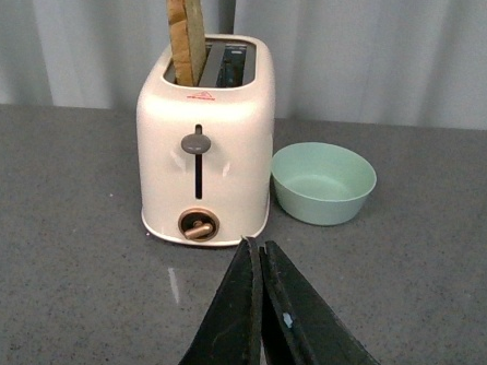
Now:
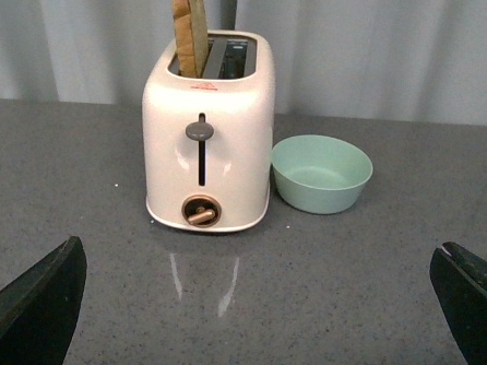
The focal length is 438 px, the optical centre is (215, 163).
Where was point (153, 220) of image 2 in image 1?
[149, 233]
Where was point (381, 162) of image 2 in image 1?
[385, 169]
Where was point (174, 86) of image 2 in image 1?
[169, 96]
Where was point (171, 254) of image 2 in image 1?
[168, 269]
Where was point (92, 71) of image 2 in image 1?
[87, 75]
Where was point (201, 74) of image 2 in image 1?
[198, 82]
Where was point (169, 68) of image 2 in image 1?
[165, 76]
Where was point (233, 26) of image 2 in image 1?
[231, 29]
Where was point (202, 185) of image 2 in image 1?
[199, 198]
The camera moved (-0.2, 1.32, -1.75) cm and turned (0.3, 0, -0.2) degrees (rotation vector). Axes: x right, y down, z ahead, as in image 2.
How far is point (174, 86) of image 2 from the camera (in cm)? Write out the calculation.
In image 1: (169, 96)
Lens distortion: small
Corrected for the turn = (169, 96) rotated by (-0.3, 0, 0.2) degrees = (169, 98)
Disparity in y = 98 - 86 = 12 px
Pixels from centre = 98 - 163 = -65 px
Depth = (focal length · move down - pixels from centre · move ahead) / disparity = (438 · 1.32 - (-65) · (-1.75)) / 12 = (578.16 - 113.75) / 12 = 464.41 / 12 = 38.7 cm
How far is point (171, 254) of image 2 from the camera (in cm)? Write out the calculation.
In image 1: (168, 269)
Lens distortion: small
Corrected for the turn = (168, 269) rotated by (-0.3, 0, 0.2) degrees = (168, 271)
Disparity in y = 271 - 254 = 17 px
Pixels from centre = 271 - 163 = 108 px
Depth = (focal length · move down - pixels from centre · move ahead) / disparity = (438 · 1.32 - 108 · (-1.75)) / 17 = (578.16 - (-189)) / 17 = 767.16 / 17 = 45.1 cm
